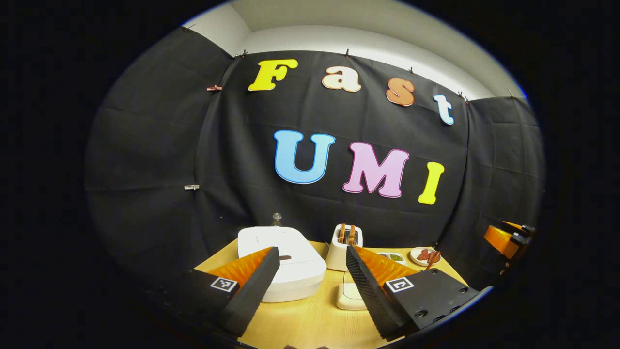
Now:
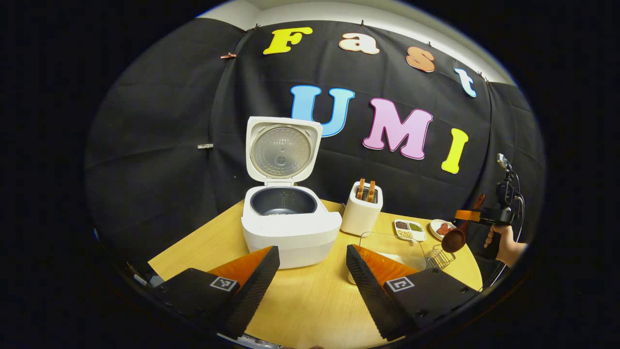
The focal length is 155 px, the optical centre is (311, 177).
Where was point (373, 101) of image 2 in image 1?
[352, 145]
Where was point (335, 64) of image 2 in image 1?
[317, 105]
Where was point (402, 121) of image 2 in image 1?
[379, 163]
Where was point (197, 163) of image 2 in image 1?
[184, 204]
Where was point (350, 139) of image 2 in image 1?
[331, 184]
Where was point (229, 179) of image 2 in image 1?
[215, 221]
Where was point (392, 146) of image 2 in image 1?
[370, 188]
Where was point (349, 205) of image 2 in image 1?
[332, 248]
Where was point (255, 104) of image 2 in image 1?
[239, 147]
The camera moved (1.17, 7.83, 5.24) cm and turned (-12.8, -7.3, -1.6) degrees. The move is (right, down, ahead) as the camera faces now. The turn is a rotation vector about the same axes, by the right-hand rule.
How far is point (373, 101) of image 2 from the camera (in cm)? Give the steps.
Same point in image 1: (352, 145)
Lens distortion: too large to triangulate
Depth by eye ~ 63.0 cm
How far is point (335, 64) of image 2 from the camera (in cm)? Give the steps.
Same point in image 1: (317, 105)
Lens distortion: too large to triangulate
Depth by eye ~ 59.5 cm
